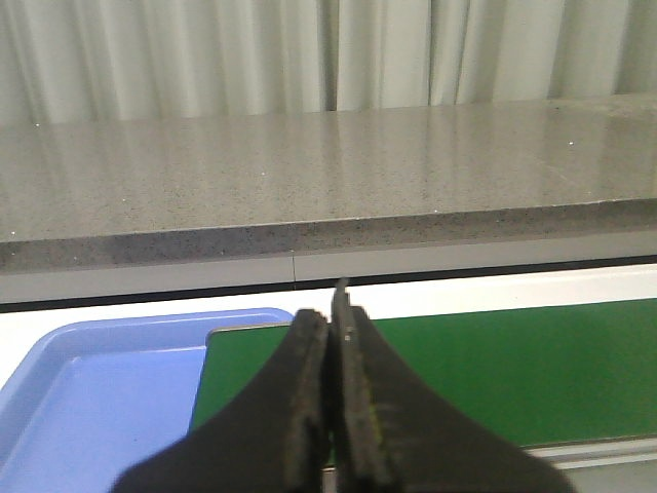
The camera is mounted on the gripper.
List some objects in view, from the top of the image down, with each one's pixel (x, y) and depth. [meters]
- white curtain: [62, 61], 1.110 m
- green board: [559, 374], 0.383 m
- blue plastic tray: [91, 401], 0.476 m

